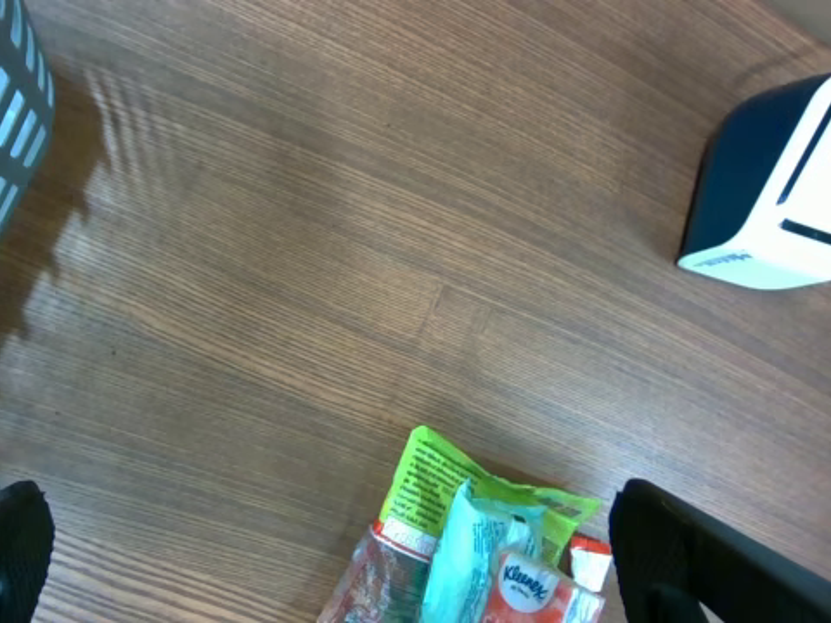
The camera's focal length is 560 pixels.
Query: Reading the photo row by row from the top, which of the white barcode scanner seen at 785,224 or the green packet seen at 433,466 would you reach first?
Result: the white barcode scanner
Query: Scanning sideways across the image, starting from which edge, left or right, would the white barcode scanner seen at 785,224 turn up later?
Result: left
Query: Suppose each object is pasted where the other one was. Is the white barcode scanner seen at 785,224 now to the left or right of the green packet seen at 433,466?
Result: left
